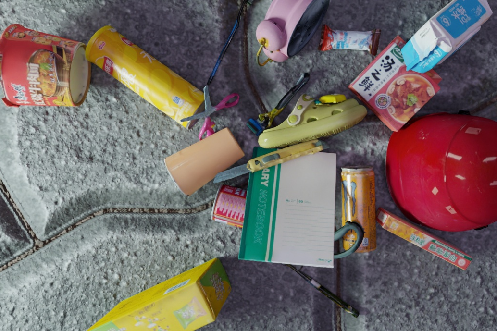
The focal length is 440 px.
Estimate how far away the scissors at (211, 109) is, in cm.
74.7
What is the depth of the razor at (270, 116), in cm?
77.8
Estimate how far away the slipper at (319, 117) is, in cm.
74.5
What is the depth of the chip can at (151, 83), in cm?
75.8
